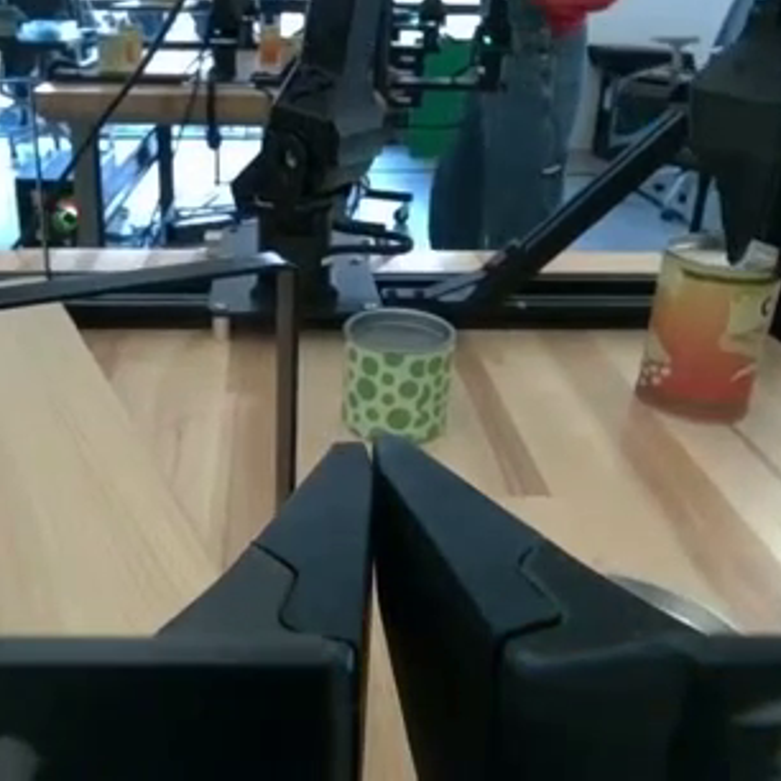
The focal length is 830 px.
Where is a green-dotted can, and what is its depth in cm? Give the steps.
Position in the image: (401, 343)
Edge pixels: (346, 371), (450, 377)
Apparent size = sqrt((450 - 346)^2 + (377 - 371)^2) = 104 px
Real size ≈ 5.8 cm
Distance from the camera = focal length * real size / apparent size = 830 * 5.8 / 104 = 46.3 cm
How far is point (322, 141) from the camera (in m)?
0.564
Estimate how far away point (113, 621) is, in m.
0.277
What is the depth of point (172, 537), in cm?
31.9
